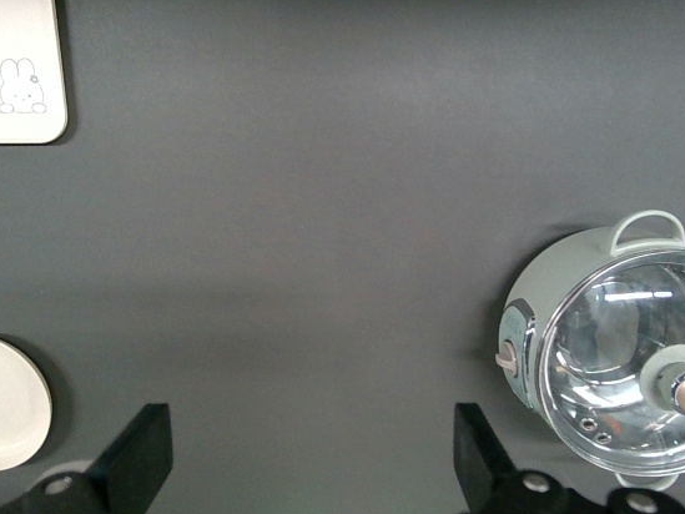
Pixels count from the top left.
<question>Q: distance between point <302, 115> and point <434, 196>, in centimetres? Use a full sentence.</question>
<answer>The estimated distance from point <434, 196> to point <302, 115> is 18.3cm.</answer>
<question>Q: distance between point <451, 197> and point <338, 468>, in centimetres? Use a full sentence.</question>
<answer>The estimated distance from point <338, 468> to point <451, 197> is 39.4cm.</answer>
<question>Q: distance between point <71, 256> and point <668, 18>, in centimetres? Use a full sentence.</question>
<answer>The estimated distance from point <668, 18> to point <71, 256> is 75.5cm.</answer>
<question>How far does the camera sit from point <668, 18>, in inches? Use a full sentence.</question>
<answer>Seen from the camera, point <668, 18> lies at a depth of 20.9in.</answer>
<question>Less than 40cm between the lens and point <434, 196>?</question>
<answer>no</answer>
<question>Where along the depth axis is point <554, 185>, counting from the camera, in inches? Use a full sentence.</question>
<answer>Point <554, 185> sits 22.5in from the camera.</answer>
